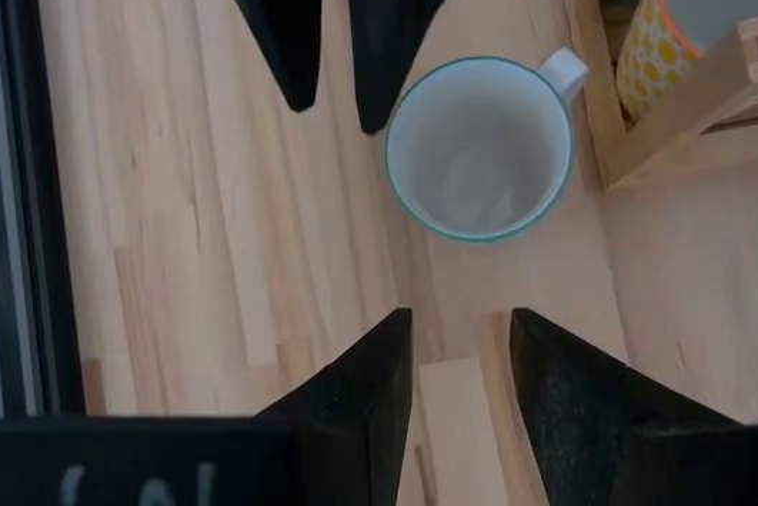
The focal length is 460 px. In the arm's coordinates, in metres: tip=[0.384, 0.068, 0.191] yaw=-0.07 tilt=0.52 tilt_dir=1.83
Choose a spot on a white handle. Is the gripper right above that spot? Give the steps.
White handle: pixel (564, 70)
Going straight down, the gripper lands at: (500, 324)
Offset right in the image ≈ 0.037 m
Offset up in the image ≈ 0.118 m
Image right, in the arm's axes = (cos(yaw), sin(yaw)) = (cos(-0.07), sin(-0.07)) = (0.998, -0.070)
Image up, in the arm's axes = (-sin(yaw), cos(yaw)) = (0.070, 0.998)
Move = offset right × image right + offset up × image up = 0.037 × (0.998, -0.070) + 0.118 × (0.070, 0.998) = (0.045, 0.115) m
New position = tip + move = (0.384, 0.068) + (0.045, 0.115) = (0.429, 0.183) m
Distance to move = √(0.045² + 0.115²) = 0.123 m
Lined up (within 0.02 m)? 0.123 ≥ 0.02, so no
